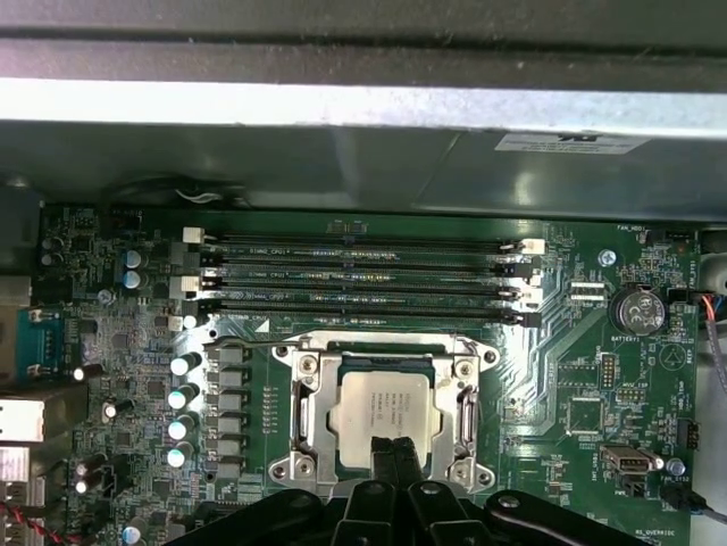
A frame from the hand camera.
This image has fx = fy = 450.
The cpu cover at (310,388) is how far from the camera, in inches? 7.9 in
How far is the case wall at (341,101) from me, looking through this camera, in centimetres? 5.6 cm
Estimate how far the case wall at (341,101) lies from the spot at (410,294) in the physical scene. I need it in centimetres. 15.1 cm
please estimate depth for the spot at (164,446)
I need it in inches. 8.1 in
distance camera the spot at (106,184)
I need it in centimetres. 16.7 cm
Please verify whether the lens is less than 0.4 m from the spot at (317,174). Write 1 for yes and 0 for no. 1
